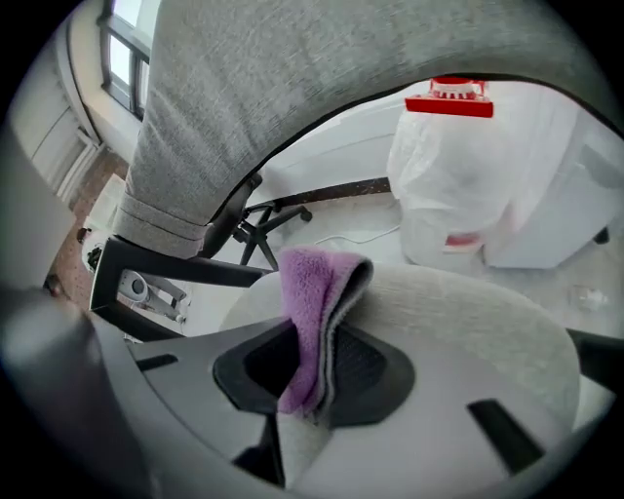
[request] Tell me the distance between the camera and pixel (277, 117). Use metres. A rough figure will do.
[reply] 0.09
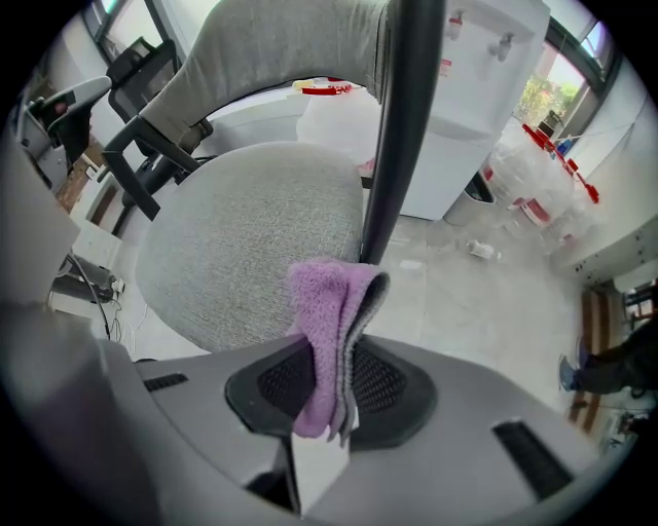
[request] Tell me the distance between the camera and the purple cloth at (331, 330). Use metres. A rough figure will do.
[reply] 0.09
